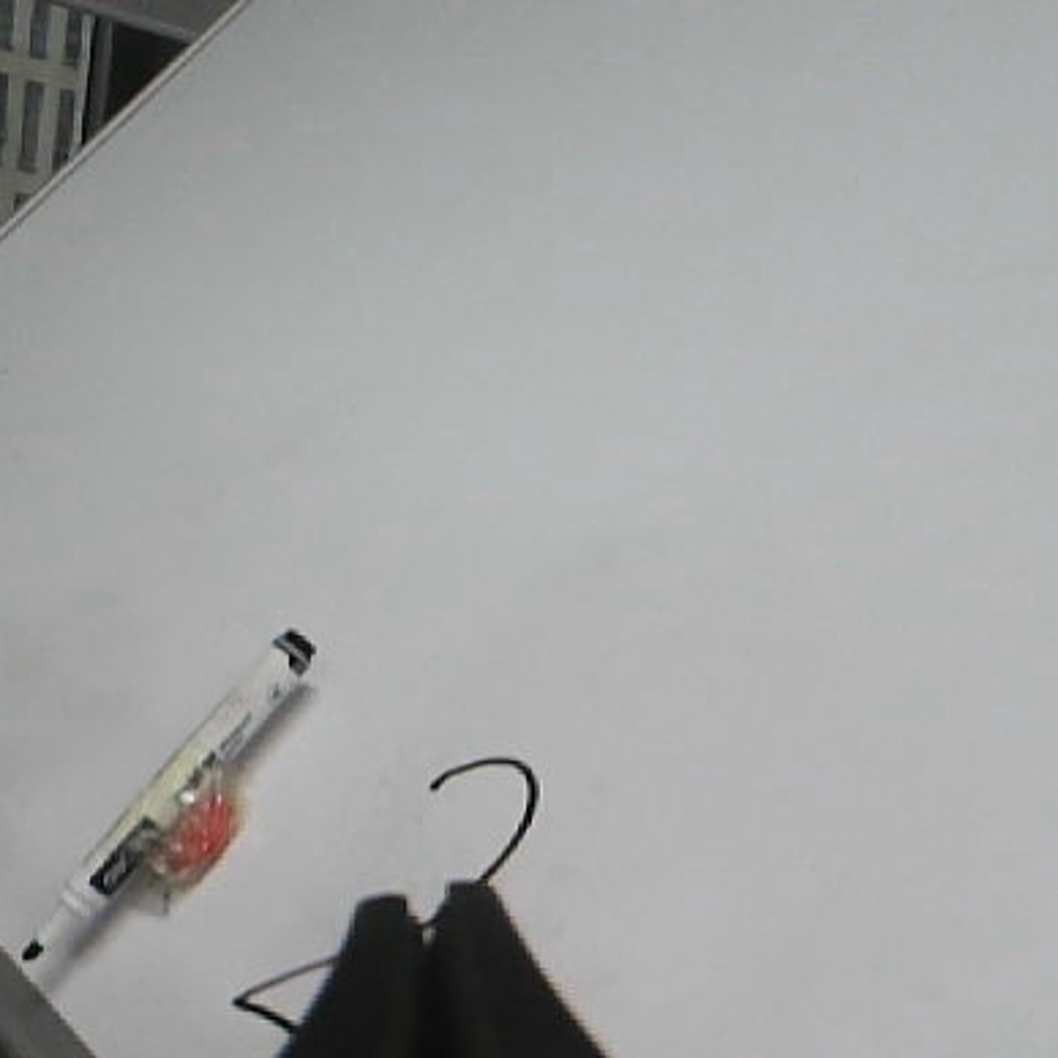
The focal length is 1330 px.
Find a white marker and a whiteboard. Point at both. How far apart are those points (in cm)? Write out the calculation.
White marker: pixel (134, 838), depth: about 42.8 cm
Whiteboard: pixel (740, 415), depth: about 44.5 cm
Offset in the image plane: about 24.1 cm
Depth offset = 44.5 - 42.8 = 1.7 cm
Distance = sqrt(offset in the image plane^2 + depth offset^2) = sqrt(24.1^2 + 1.7^2) = 24.2 cm
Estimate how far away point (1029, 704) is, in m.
0.33
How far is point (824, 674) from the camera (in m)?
0.37
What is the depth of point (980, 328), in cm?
41.4
